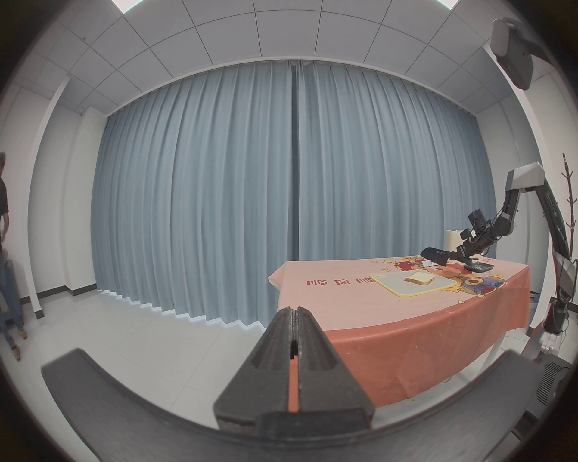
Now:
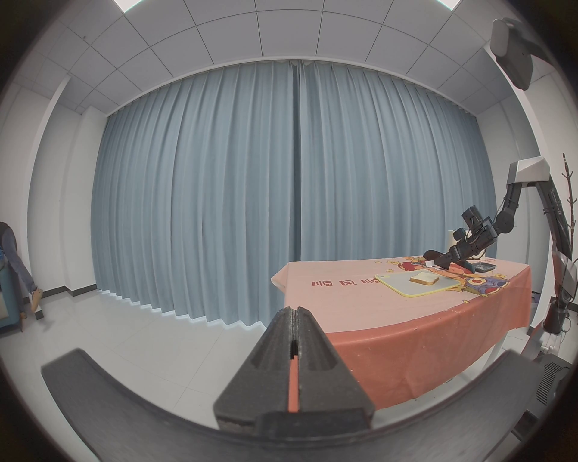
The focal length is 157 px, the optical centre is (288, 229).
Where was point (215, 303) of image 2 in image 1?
[215, 302]
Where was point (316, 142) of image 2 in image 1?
[315, 142]
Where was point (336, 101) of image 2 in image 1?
[335, 101]
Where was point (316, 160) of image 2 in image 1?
[315, 160]
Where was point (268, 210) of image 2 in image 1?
[267, 210]
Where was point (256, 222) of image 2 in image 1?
[254, 221]
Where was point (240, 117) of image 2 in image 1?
[239, 118]
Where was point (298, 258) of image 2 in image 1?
[296, 258]
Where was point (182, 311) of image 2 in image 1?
[181, 310]
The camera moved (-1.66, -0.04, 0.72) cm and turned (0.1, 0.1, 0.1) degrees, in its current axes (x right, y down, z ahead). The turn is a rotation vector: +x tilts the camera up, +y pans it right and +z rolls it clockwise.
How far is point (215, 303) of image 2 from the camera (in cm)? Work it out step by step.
Same point in image 1: (215, 302)
Lens distortion: too large to triangulate
Depth ~ 136.2 cm
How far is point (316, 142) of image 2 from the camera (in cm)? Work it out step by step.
Same point in image 1: (315, 142)
Lens distortion: too large to triangulate
Depth ~ 127.5 cm
